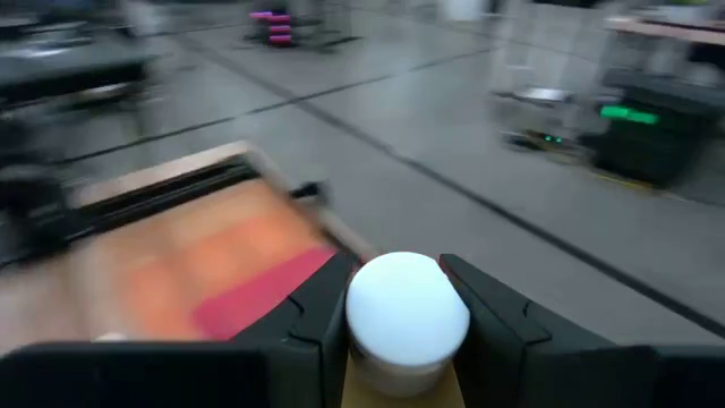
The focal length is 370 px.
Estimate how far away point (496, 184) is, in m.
2.398
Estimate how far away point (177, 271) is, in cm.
55.8
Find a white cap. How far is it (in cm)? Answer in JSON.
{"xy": [406, 312], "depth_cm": 7.6}
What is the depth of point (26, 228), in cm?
55.6
